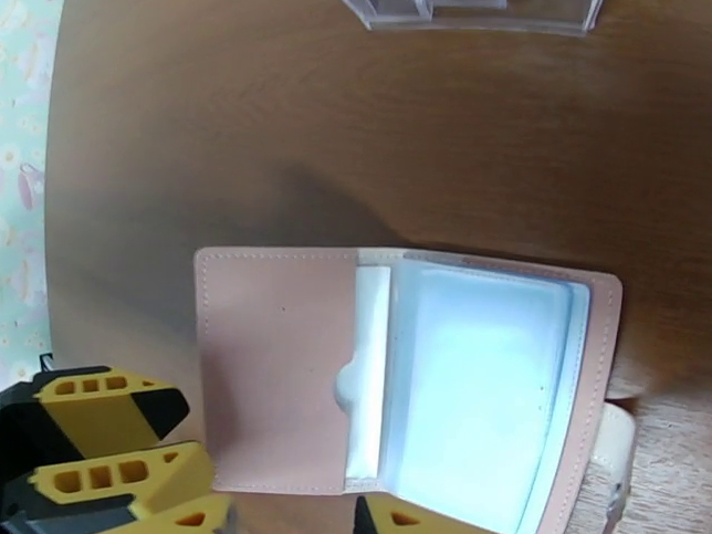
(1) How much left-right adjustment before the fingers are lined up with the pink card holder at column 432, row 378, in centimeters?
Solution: 4.2 cm right.
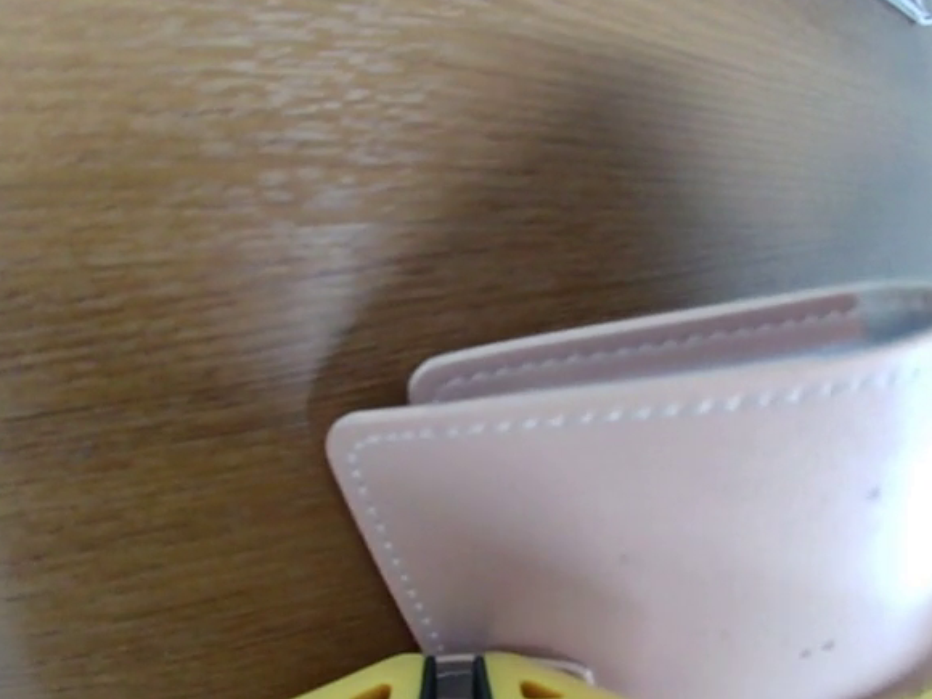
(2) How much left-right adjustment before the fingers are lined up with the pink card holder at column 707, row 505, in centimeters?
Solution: 2.2 cm right.
